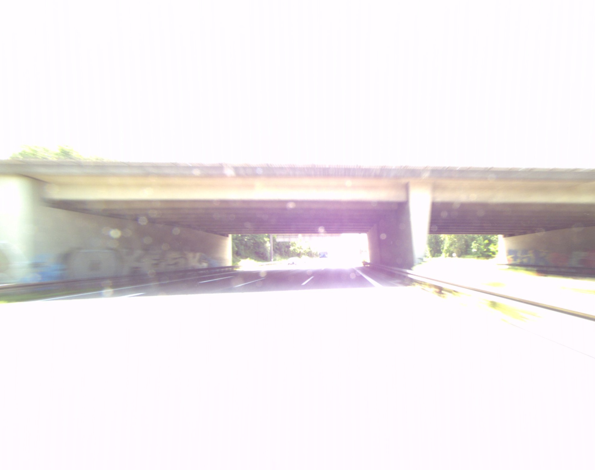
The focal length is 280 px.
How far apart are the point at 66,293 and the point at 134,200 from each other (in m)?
6.20

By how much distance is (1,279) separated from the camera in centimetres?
1671

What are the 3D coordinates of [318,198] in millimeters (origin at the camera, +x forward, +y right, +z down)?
(16550, 1406, -2115)

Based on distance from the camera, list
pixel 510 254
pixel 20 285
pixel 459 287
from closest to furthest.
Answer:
pixel 459 287 < pixel 20 285 < pixel 510 254

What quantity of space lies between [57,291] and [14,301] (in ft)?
13.3

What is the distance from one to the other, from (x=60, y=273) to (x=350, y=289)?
55.6 ft

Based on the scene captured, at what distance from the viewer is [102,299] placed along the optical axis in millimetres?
13871

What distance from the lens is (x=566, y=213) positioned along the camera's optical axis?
20214 mm

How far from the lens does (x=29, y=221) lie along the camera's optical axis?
17.0m

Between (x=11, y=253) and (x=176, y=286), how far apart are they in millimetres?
7693

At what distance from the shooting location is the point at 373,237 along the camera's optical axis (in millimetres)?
34410

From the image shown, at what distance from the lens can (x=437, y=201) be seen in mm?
15971

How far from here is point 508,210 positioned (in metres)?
18.1

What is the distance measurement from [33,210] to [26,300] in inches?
212

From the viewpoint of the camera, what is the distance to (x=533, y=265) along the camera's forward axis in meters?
30.1

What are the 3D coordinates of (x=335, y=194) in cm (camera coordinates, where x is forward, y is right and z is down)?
(1650, 235, -237)

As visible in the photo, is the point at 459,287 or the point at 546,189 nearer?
the point at 459,287

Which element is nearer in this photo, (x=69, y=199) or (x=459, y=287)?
(x=459, y=287)

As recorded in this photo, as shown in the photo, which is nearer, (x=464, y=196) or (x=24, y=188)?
(x=464, y=196)

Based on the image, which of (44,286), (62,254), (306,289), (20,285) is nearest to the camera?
(306,289)

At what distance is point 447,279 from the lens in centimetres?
825

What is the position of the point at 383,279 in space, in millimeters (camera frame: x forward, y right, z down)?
(17364, 5696, 2898)

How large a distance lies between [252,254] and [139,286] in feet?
138
